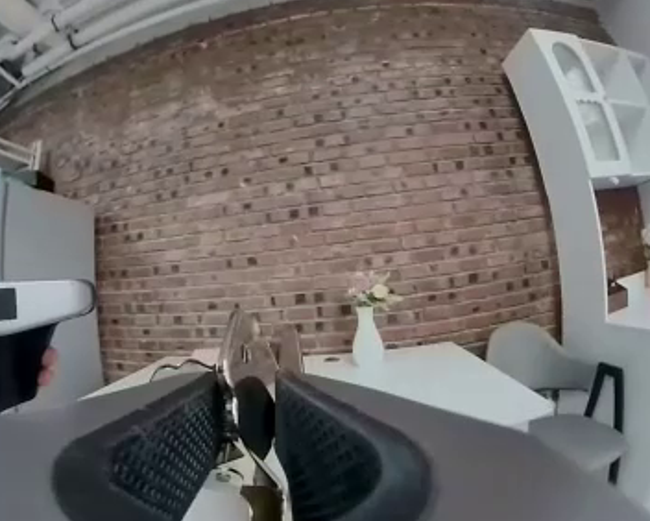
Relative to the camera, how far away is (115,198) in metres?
1.181

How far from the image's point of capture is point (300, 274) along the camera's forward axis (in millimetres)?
1188

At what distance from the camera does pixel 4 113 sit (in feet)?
3.843

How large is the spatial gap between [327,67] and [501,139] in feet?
3.012

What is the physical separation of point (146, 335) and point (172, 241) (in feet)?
1.613

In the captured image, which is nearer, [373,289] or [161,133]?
[373,289]

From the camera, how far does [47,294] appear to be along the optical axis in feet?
0.379

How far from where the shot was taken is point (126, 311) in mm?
1161

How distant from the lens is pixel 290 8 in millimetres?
1268

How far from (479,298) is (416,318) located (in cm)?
29.6

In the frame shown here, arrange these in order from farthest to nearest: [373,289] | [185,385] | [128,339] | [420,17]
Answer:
[420,17] → [128,339] → [373,289] → [185,385]

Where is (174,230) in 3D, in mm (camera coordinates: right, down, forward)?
(-704, -139, 1181)

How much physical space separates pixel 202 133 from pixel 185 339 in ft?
3.333

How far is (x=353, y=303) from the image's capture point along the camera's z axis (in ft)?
3.900

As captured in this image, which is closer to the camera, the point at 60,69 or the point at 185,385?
the point at 185,385

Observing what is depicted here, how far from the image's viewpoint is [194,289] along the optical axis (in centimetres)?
117.4

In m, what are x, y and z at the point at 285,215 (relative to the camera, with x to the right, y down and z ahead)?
(-0.168, -0.196, 1.197)

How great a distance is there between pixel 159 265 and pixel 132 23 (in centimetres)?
144.6

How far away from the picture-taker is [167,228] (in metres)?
1.182

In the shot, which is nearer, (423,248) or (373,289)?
(373,289)

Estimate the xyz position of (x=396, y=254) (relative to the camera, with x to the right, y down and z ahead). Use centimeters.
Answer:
(29.8, -2.5, 120.2)

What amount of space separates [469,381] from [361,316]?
15.46 inches

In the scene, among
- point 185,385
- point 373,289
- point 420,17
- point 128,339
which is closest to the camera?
point 185,385
